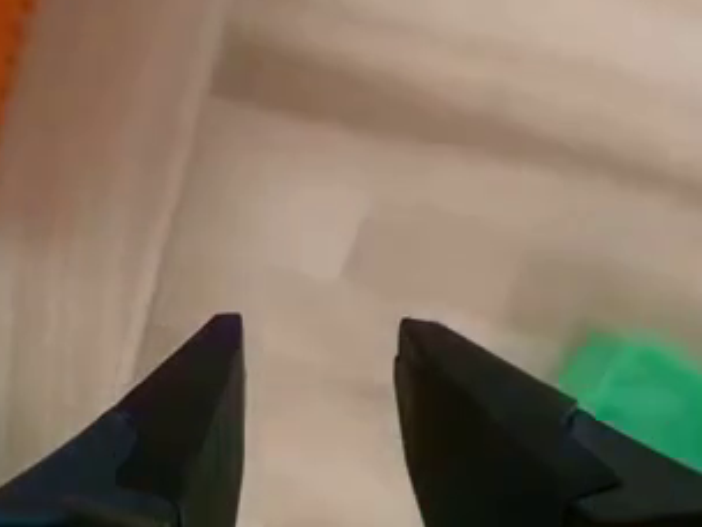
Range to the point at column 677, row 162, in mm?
352 mm.

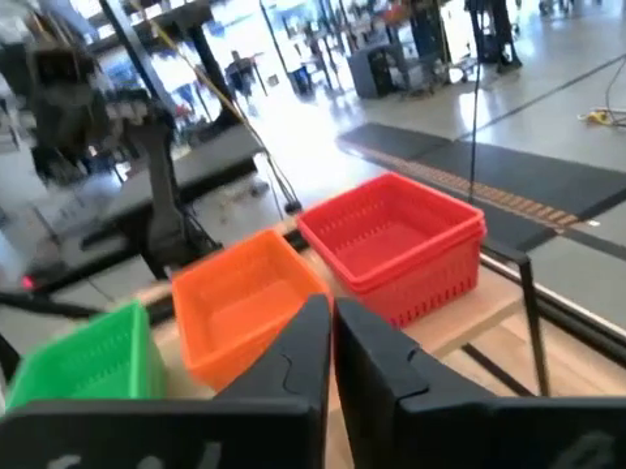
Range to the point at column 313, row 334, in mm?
81 mm.

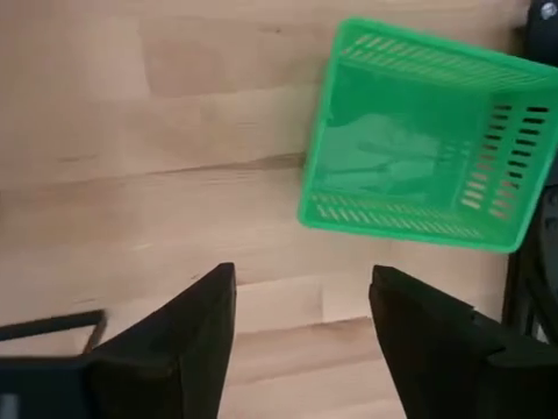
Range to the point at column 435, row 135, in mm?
281 mm.

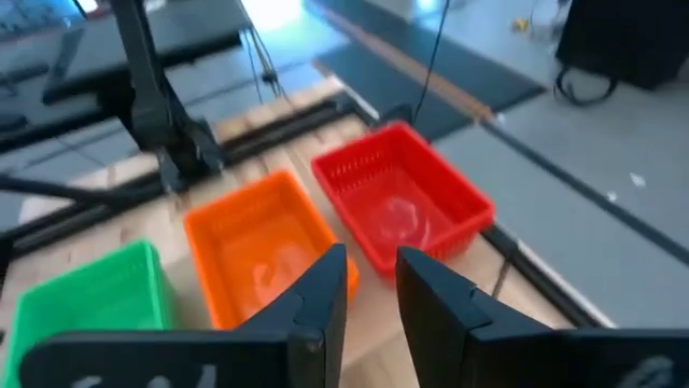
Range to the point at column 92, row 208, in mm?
682 mm.

